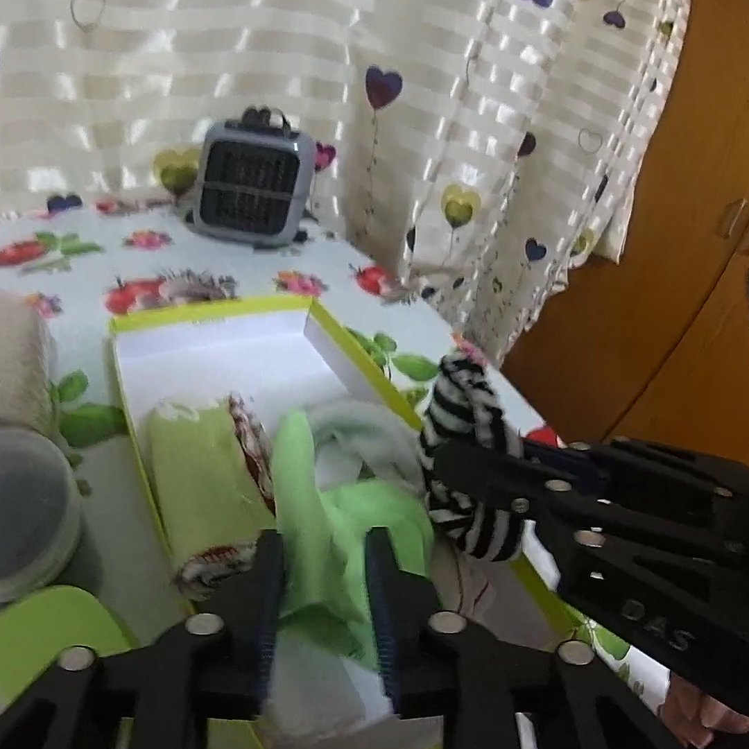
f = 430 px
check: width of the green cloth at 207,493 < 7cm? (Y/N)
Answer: Y
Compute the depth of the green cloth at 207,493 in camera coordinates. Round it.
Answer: Maybe 0.16m.
